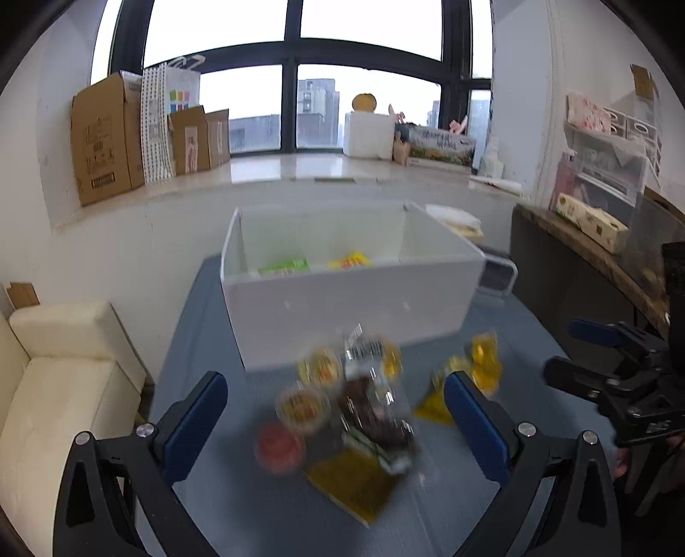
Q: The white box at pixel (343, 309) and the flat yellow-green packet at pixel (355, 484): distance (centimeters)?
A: About 16.1 centimeters
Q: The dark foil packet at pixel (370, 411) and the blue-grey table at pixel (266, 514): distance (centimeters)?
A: About 13.4 centimeters
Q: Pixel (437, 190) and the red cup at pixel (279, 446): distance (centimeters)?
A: About 62.2 centimeters
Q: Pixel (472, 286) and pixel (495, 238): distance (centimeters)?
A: About 55.0 centimeters
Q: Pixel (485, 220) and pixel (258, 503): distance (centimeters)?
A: About 80.1 centimeters
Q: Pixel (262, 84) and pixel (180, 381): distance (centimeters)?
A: About 107.5 centimeters
